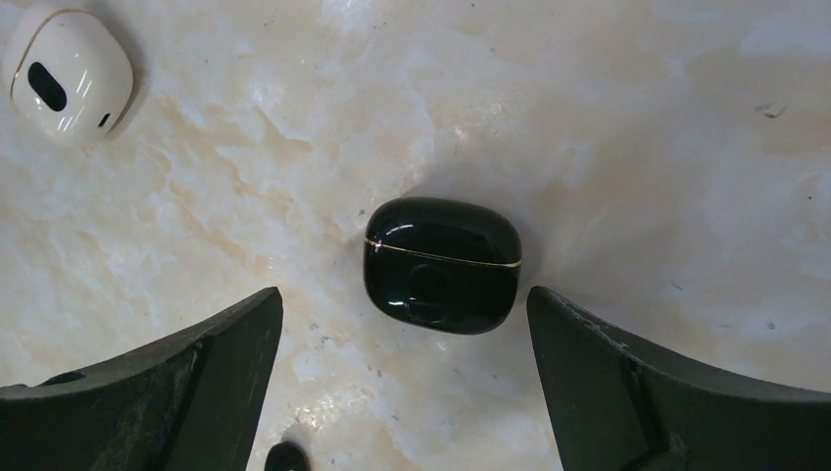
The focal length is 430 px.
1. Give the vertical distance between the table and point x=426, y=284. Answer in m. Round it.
0.02 m
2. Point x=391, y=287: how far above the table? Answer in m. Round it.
0.02 m
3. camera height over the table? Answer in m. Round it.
0.15 m
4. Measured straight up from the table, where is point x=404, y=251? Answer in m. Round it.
0.02 m
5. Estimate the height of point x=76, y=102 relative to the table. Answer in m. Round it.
0.02 m
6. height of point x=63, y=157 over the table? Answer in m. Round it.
0.00 m
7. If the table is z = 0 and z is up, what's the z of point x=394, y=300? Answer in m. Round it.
0.02 m
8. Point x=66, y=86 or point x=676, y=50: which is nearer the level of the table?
point x=676, y=50
